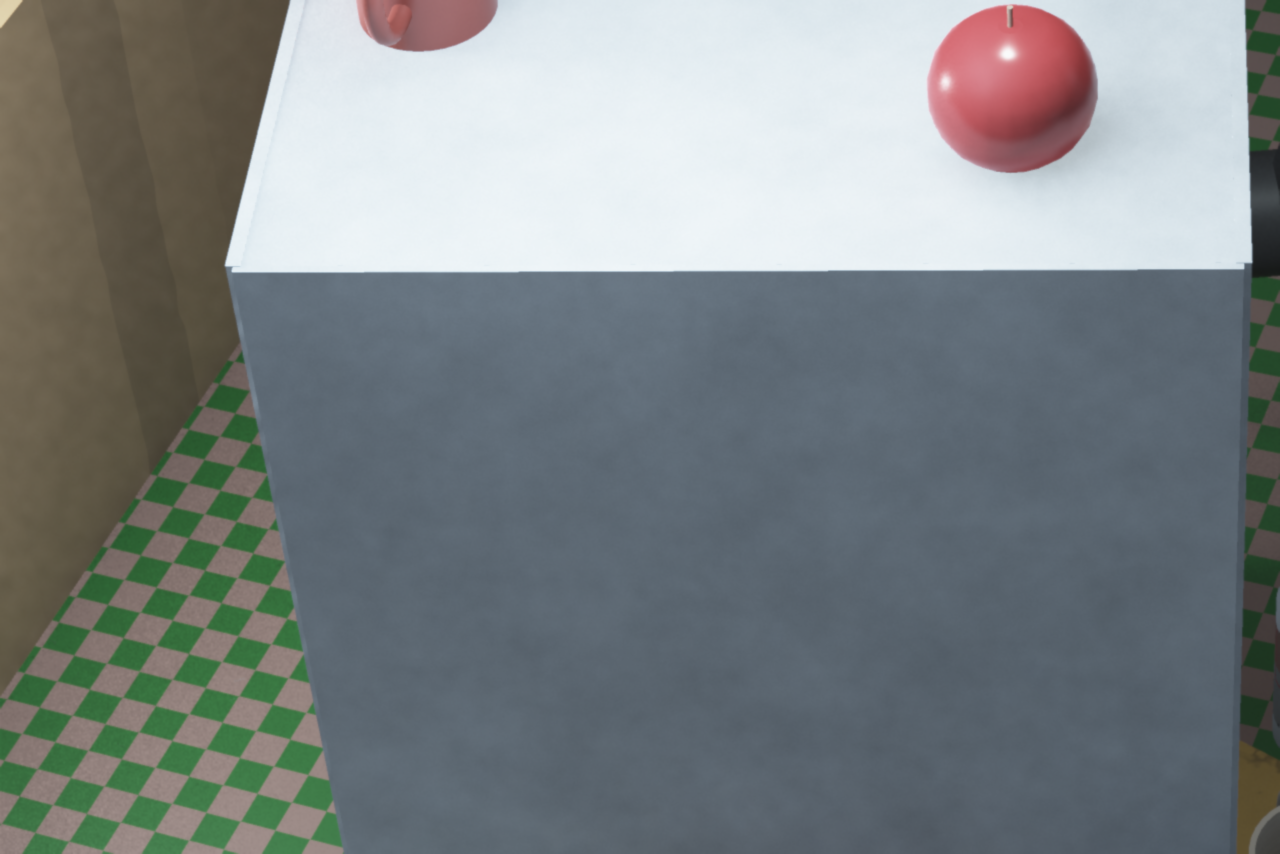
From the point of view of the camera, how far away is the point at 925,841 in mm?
1987

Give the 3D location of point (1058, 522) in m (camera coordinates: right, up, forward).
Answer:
(0.188, -0.043, 1.829)

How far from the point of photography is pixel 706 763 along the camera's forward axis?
1.962 m

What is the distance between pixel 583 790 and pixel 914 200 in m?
0.380

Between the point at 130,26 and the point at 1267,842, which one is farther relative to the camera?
the point at 130,26

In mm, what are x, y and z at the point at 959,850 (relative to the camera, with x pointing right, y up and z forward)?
(156, -207, 1989)

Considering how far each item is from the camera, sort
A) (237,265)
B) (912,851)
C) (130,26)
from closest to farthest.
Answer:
(237,265) → (912,851) → (130,26)

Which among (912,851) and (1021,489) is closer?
(1021,489)

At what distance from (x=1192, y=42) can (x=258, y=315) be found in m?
0.436

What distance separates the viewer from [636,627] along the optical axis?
6.236 ft

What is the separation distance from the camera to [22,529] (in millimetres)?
2301

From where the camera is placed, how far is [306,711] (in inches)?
90.12

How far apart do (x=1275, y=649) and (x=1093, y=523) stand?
37.8 cm

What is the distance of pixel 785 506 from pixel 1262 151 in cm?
52.1

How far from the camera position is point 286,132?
1.837 meters

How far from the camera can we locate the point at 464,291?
1.765 metres

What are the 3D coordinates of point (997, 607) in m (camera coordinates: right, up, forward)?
(0.164, -0.083, 1.870)

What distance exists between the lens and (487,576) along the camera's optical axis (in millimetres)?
1886

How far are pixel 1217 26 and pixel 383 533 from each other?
1.456ft

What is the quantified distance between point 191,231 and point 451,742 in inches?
22.07

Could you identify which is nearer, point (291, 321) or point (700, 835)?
point (291, 321)

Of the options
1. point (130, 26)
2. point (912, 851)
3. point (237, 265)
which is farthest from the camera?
point (130, 26)

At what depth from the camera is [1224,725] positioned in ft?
6.269
